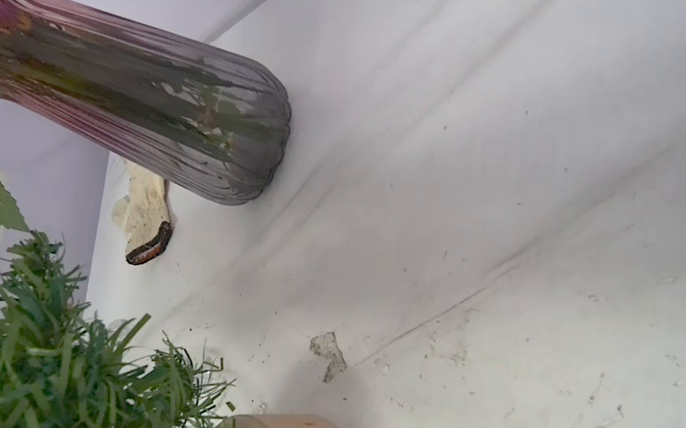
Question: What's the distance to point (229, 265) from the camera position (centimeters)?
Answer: The camera is 38.3 cm from point (229, 265).

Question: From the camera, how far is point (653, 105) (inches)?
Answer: It's roughly 7.7 in from the lens.

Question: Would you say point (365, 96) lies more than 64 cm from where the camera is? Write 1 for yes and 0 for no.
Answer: 0

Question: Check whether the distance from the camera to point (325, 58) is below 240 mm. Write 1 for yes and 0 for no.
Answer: 0

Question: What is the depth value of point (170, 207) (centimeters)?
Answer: 49.3 cm or so.

